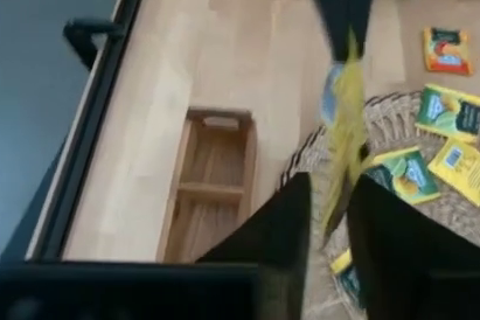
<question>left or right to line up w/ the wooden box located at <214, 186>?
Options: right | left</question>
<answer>left</answer>
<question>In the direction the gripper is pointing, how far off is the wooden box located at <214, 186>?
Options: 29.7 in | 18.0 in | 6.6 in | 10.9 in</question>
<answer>10.9 in</answer>
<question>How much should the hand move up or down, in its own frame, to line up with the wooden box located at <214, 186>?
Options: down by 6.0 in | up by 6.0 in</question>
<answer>down by 6.0 in</answer>
